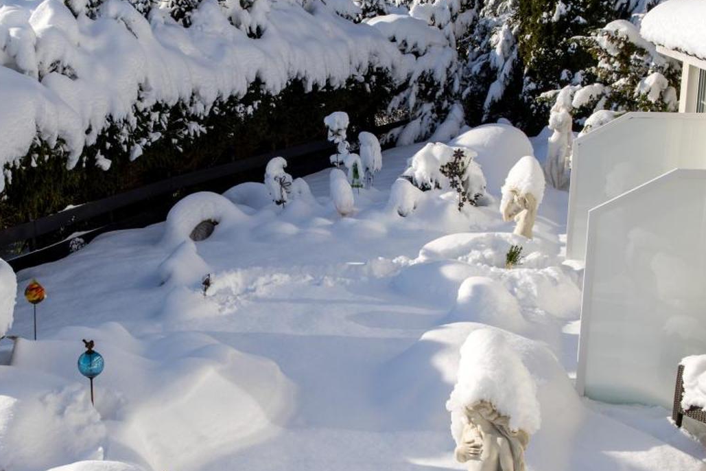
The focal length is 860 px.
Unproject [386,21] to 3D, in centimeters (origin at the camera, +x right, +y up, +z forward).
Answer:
(83, 565, 2342)

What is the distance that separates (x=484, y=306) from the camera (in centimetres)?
897

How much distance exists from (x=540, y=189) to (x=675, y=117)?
1814 mm

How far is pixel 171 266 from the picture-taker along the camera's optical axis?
10.6 meters

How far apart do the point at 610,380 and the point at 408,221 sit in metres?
6.43

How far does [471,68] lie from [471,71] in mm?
126

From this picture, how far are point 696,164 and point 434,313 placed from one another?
3949 mm

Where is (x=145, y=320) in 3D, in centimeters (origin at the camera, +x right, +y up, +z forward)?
(-232, -94, 941)

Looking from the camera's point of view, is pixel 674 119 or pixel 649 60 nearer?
pixel 674 119

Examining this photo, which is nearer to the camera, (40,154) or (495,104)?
(40,154)

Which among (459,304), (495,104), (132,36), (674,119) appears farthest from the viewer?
(495,104)

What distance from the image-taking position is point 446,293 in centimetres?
1007

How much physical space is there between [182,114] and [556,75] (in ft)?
34.4

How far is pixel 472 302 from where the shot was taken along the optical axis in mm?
9067

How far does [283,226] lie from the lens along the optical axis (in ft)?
43.4

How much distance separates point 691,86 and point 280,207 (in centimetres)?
635

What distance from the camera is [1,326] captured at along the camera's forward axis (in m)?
7.14

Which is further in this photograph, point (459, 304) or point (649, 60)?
point (649, 60)

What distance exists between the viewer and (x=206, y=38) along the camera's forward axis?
54.5 feet

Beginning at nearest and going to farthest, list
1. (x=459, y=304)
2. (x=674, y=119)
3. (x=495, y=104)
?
(x=459, y=304), (x=674, y=119), (x=495, y=104)

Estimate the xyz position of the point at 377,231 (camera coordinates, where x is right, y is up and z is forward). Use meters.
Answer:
(0.34, 0.06, 13.32)

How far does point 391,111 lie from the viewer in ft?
80.2

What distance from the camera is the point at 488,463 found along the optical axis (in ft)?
15.4
